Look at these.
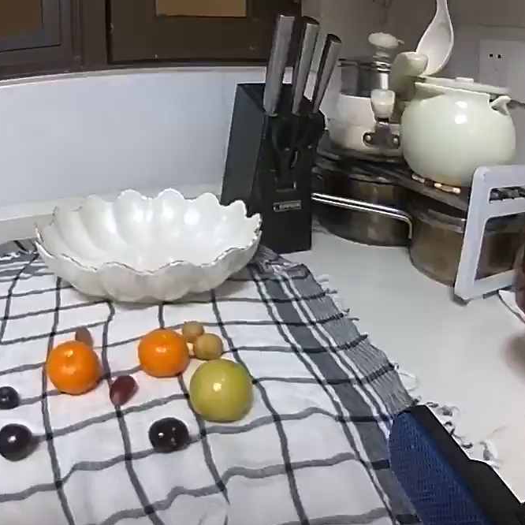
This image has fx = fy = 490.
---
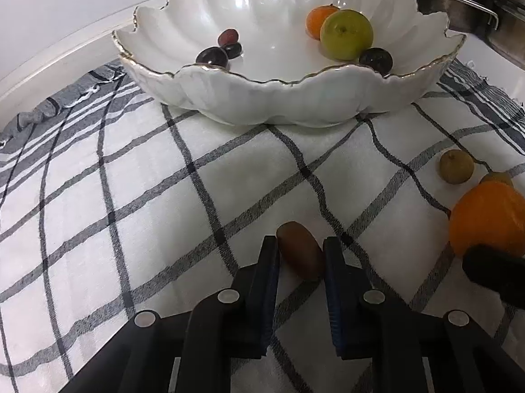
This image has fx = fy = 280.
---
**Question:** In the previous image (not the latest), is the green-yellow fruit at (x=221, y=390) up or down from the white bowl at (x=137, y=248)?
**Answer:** Down

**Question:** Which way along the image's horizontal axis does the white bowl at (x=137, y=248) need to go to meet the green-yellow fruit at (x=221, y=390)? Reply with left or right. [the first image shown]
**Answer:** Right

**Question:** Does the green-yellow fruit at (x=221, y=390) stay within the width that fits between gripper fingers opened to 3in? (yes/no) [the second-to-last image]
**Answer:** Yes

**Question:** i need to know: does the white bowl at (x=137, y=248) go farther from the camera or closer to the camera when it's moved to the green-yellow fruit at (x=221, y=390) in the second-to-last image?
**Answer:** Closer

